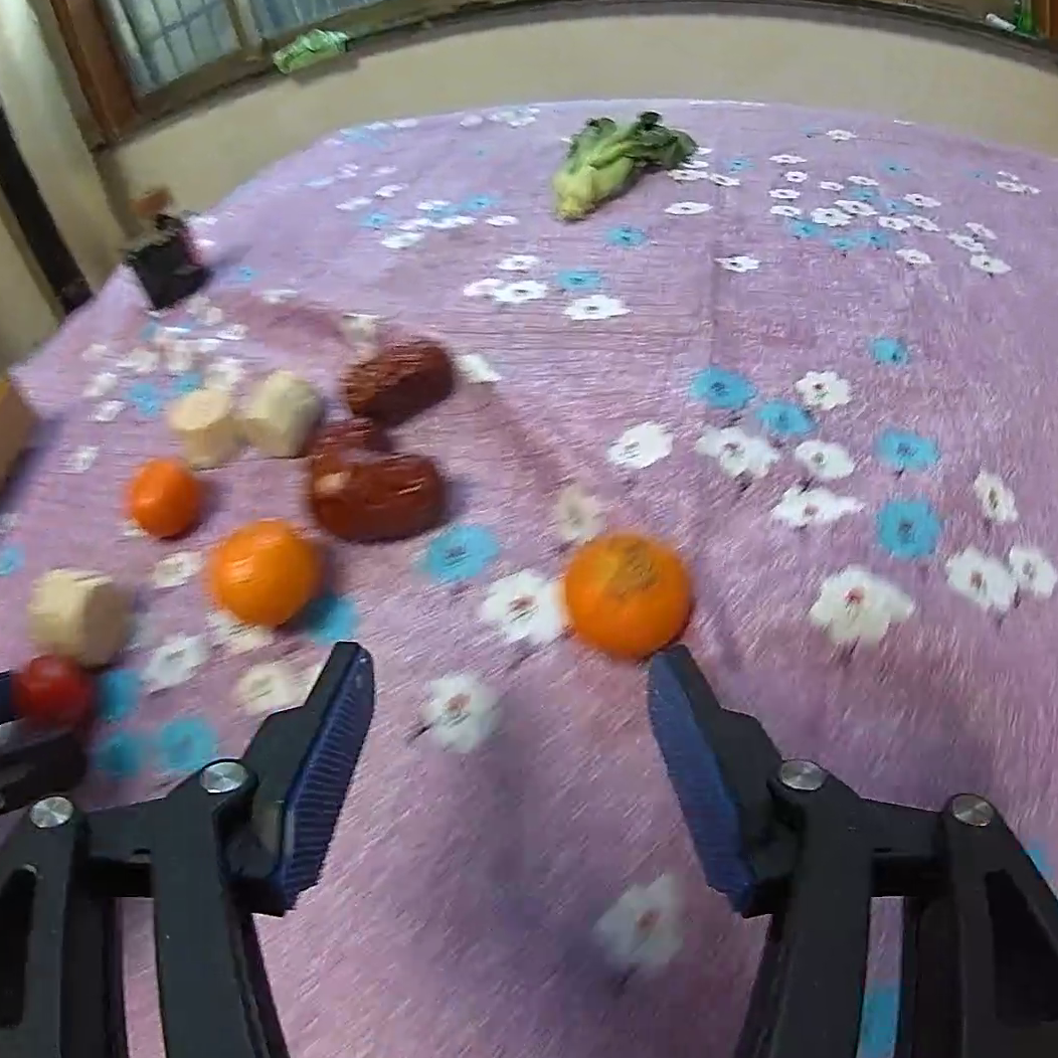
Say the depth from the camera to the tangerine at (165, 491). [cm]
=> 21.5 centimetres
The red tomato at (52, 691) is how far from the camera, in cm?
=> 15.6 centimetres
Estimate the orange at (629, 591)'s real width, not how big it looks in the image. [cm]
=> 3.2 centimetres
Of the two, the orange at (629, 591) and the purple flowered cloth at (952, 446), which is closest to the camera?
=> the orange
